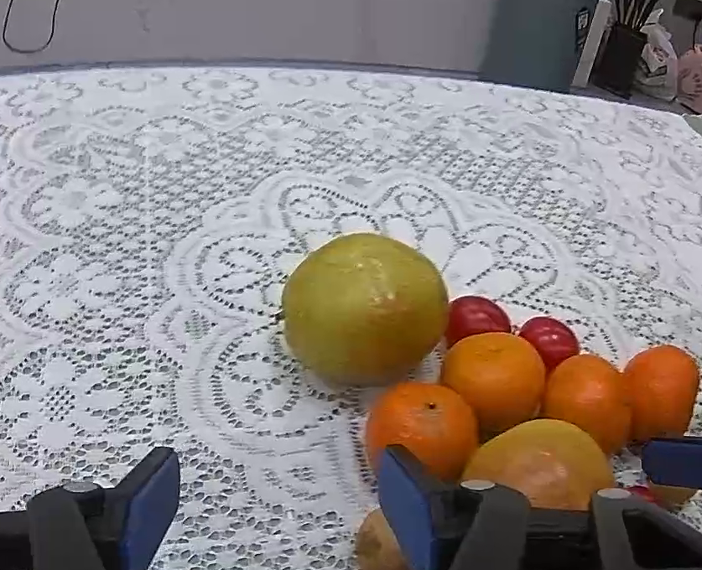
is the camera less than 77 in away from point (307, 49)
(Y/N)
Y.

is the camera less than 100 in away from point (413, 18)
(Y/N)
Y.

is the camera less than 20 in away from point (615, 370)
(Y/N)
Y.

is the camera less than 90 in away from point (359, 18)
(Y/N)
Y.

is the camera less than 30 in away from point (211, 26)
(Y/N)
N.

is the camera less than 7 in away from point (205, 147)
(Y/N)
N.

